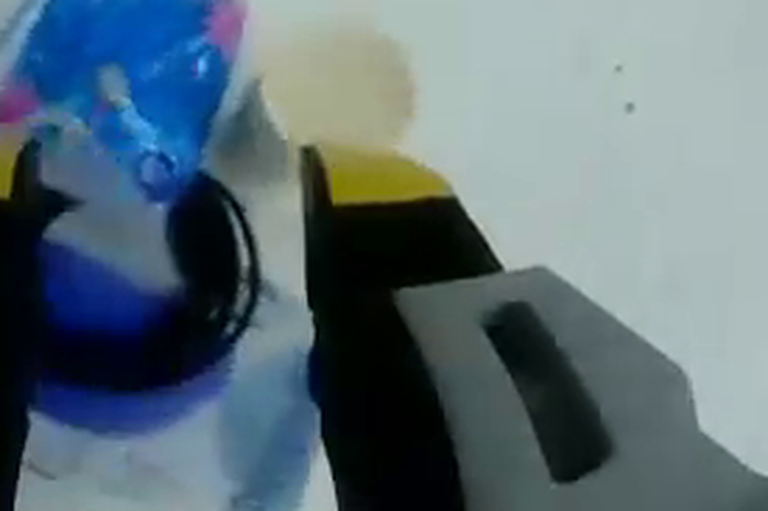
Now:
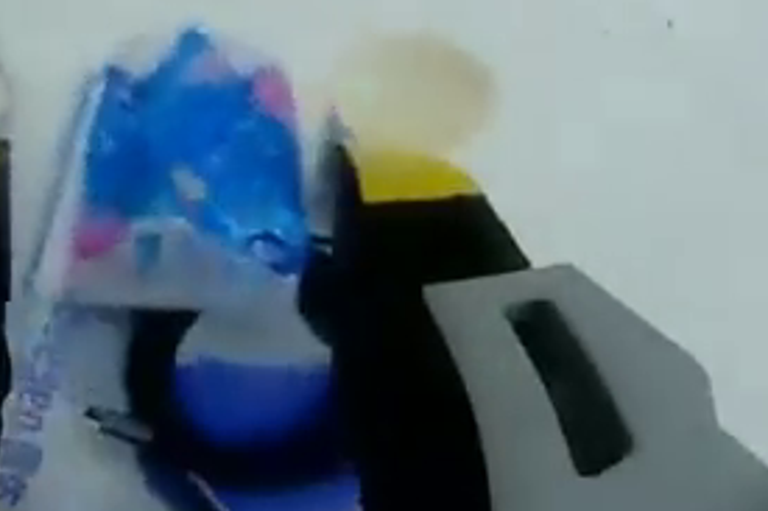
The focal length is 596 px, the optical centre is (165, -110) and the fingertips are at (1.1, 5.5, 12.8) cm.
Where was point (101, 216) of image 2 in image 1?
[23, 90]
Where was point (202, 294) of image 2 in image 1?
[84, 189]
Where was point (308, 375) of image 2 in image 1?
[159, 292]
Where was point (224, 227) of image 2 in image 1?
[128, 137]
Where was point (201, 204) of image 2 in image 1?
[115, 109]
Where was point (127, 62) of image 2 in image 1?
out of view
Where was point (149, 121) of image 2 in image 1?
[106, 9]
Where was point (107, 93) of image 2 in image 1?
out of view
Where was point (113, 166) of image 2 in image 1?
[56, 42]
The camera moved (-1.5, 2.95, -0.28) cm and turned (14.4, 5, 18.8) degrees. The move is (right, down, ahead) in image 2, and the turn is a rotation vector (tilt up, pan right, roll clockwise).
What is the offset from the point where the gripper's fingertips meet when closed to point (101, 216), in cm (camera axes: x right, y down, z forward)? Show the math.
Match in image 1: (23, 90)
Lens distortion: too large to triangulate
Depth by eye ≈ 20.7 cm
Right of the camera ≈ -2.5 cm
Down from the camera ≈ 12.7 cm
Offset = (right, down, depth) - fingertips = (-2.5, 12.7, 20.7) - (1.1, 5.5, 12.8) = (-3.6, 7.2, 7.9) cm
Is that point where the fingertips would close? no
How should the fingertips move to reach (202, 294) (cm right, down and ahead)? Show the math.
Match in image 1: (84, 189)
Lens distortion: too large to triangulate
Depth by eye ≈ 17.9 cm
Right of the camera ≈ 1.4 cm
Down from the camera ≈ 14.6 cm
Offset = (right, down, depth) - fingertips = (1.4, 14.6, 17.9) - (1.1, 5.5, 12.8) = (0.3, 9.1, 5.1) cm
Is that point where the fingertips would close? no
